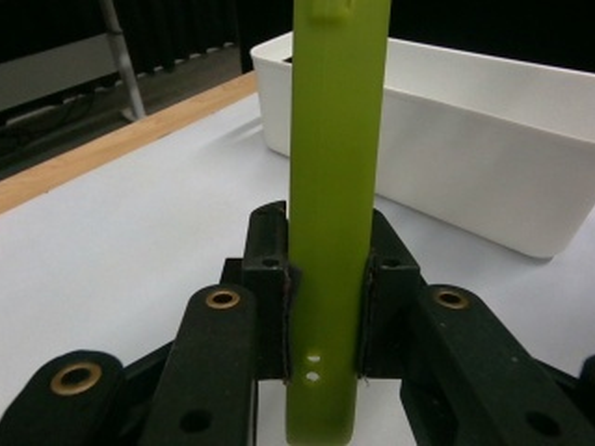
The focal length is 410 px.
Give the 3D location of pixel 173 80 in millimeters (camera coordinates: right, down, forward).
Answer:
(-691, -792, 2210)

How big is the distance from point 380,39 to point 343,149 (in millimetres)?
19

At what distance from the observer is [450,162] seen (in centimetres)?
27.4

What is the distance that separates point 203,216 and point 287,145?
4.17 inches

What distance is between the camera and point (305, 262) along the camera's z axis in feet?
0.270

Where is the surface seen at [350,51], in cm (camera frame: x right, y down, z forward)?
(0.9, -2.9, 6.9)

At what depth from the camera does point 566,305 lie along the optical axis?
254mm

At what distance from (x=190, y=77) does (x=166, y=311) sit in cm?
222.9

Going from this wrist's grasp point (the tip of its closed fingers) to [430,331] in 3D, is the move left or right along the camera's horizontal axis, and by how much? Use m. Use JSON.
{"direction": "right", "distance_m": 0.019}

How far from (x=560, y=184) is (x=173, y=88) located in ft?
7.123

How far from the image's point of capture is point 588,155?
0.719 feet

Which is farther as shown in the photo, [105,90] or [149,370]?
[105,90]

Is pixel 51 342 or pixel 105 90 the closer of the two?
pixel 51 342

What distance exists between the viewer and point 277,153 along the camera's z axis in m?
0.396

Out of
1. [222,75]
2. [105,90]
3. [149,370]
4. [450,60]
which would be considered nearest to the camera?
[149,370]

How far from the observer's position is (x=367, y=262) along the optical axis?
3.25 inches

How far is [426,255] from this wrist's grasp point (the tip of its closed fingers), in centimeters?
19.6

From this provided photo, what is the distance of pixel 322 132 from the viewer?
0.241 feet

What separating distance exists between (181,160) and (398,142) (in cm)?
21.2

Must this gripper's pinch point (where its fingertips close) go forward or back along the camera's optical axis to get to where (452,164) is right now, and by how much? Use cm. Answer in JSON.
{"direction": "forward", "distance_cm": 16.0}

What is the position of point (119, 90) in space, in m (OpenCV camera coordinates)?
(-0.944, -0.705, 2.087)

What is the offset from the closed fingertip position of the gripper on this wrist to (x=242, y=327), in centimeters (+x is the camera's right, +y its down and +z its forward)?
(-1.2, 1.0, -4.8)

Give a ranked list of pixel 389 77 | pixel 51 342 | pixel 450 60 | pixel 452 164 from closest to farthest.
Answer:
pixel 51 342, pixel 452 164, pixel 450 60, pixel 389 77

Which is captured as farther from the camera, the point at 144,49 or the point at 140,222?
the point at 144,49

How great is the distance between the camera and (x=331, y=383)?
89mm

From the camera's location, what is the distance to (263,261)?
0.267 ft

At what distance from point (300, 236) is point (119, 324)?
0.210 metres
